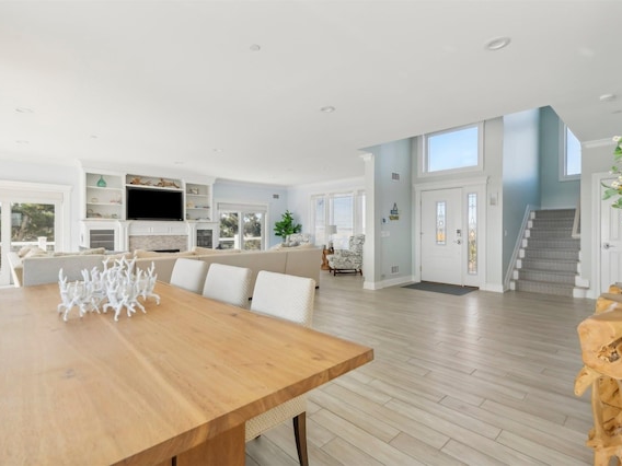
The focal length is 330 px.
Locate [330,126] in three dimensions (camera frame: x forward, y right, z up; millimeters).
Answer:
(4392, 258, 1425)

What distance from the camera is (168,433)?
63 cm

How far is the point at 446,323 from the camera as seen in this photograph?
3.78 m

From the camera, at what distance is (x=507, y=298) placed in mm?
5163

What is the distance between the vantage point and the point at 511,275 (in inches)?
237

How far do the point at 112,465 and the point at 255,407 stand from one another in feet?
0.93

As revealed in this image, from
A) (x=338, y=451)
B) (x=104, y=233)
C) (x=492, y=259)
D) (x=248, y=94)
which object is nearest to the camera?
(x=338, y=451)

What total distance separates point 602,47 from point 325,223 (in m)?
7.80

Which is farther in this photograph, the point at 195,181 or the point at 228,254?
the point at 195,181

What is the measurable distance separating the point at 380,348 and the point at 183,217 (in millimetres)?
6339

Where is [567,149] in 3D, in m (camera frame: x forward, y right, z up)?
(7.41, 5.89, 1.92)

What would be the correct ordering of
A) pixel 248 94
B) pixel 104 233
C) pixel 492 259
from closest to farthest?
pixel 248 94 < pixel 492 259 < pixel 104 233

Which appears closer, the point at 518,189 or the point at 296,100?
the point at 296,100

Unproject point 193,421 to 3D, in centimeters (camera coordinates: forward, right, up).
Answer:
(67, -23, -38)

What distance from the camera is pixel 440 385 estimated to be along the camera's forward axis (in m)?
2.30

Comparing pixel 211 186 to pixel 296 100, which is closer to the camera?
pixel 296 100

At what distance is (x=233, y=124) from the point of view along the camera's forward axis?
4290mm

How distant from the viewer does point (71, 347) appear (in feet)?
3.55

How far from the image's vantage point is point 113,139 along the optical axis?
16.6ft

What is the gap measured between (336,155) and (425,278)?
3.07 metres

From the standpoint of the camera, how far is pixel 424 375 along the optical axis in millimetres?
2455

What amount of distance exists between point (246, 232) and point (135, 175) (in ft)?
12.0

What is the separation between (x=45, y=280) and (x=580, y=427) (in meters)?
3.59
